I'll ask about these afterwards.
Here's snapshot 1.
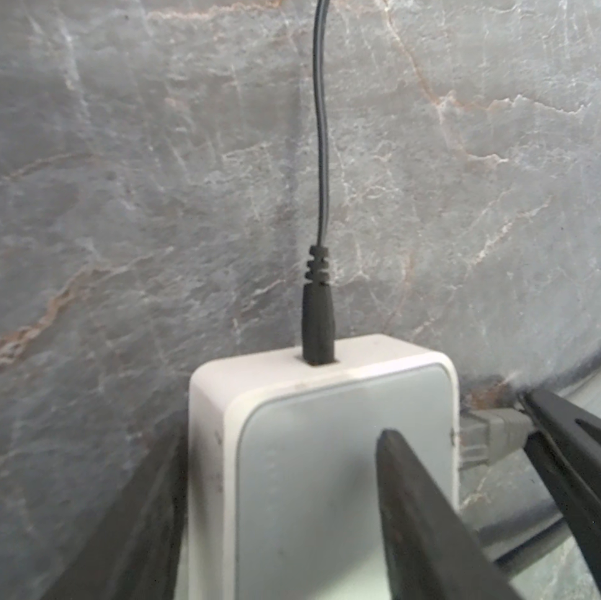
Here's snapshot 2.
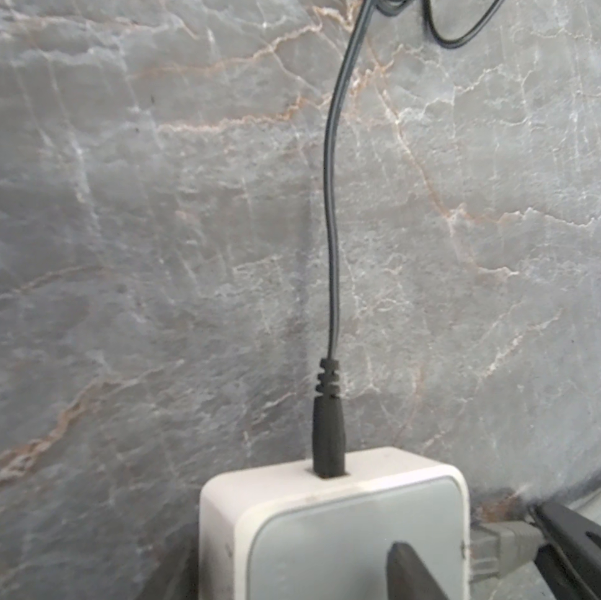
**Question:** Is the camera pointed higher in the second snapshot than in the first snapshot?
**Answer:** yes

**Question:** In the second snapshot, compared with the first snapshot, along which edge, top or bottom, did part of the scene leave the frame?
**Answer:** bottom

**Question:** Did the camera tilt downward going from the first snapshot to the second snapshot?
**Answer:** no

